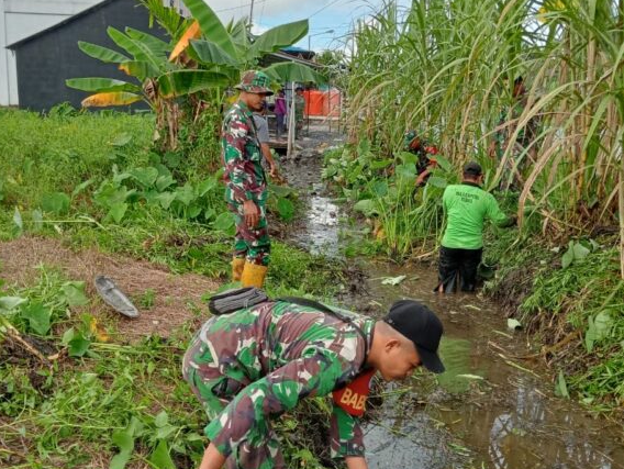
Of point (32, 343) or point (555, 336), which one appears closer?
point (32, 343)

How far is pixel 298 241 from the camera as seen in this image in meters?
7.15

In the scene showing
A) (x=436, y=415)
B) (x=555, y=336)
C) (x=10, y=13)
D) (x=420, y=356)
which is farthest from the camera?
(x=10, y=13)

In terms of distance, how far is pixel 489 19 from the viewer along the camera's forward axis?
4.16m

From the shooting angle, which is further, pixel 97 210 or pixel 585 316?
pixel 97 210

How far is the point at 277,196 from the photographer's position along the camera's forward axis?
7.66m

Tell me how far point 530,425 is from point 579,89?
7.14 ft

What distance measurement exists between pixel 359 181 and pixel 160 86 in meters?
3.20

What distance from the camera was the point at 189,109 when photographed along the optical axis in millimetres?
8211

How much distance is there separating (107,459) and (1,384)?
0.71 metres

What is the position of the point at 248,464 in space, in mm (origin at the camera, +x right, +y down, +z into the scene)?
(-209, 763, 2077)

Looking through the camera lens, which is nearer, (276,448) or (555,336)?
(276,448)

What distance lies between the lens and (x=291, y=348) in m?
2.10

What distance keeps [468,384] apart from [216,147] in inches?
200

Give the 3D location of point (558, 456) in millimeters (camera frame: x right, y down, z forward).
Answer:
(1218, 1096, 3018)

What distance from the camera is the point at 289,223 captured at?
785cm

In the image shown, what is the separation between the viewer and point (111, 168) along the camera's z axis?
25.1 feet

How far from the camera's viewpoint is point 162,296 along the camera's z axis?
432cm

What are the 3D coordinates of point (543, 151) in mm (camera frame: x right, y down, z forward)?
(1487, -536, 3979)

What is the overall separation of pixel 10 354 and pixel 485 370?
9.01 ft

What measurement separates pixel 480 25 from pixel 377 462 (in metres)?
3.18

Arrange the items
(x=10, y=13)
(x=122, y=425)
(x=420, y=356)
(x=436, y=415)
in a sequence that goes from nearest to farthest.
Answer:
(x=420, y=356)
(x=122, y=425)
(x=436, y=415)
(x=10, y=13)

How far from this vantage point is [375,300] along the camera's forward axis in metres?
5.22
